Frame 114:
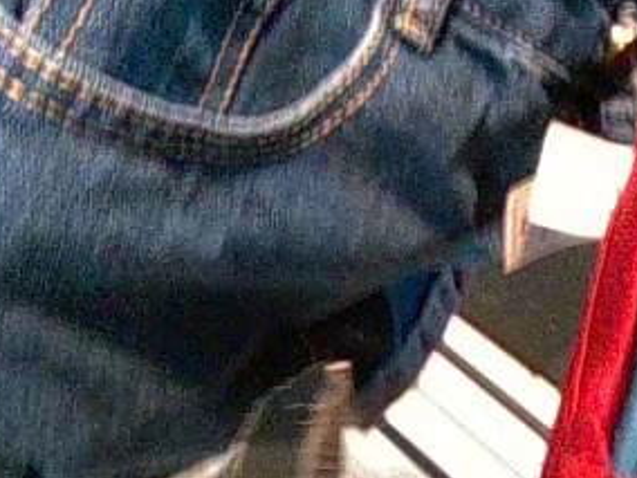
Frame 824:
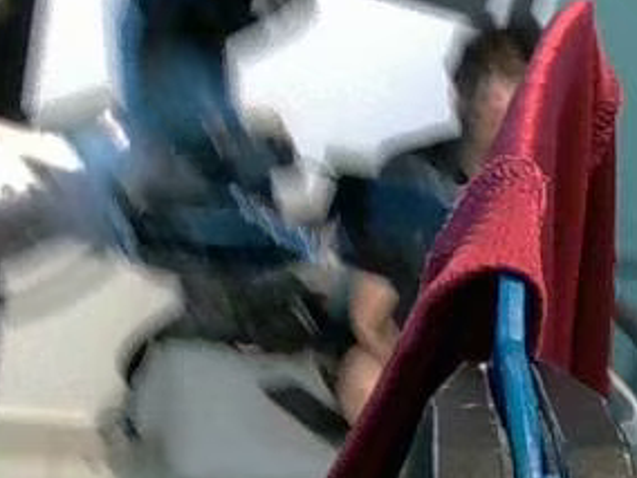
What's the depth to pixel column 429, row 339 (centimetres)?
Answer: 10 centimetres, roughly.
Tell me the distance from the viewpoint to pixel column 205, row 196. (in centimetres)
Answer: Depth: 34 centimetres.
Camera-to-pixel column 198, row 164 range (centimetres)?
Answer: The camera is 34 centimetres from pixel column 198, row 164.
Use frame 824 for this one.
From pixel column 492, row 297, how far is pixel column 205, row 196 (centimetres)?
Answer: Somewhere around 24 centimetres.
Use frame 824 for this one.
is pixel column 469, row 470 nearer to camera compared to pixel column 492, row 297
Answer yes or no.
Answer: Yes
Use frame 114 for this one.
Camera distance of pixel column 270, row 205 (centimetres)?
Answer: Maybe 22 centimetres.
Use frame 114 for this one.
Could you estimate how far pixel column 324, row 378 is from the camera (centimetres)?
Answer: 10 centimetres from the camera.
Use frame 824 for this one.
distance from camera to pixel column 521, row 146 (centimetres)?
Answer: Maybe 14 centimetres.
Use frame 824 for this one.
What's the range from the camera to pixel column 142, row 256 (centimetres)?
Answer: Around 36 centimetres.
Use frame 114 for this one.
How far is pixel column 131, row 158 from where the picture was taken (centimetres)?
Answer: Close to 20 centimetres.
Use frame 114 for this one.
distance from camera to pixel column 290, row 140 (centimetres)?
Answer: About 22 centimetres.
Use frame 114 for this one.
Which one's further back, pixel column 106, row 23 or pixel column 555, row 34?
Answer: Pixel column 555, row 34, by depth.
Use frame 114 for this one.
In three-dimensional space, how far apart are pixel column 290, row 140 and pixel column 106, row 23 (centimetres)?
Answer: I get 5 centimetres.
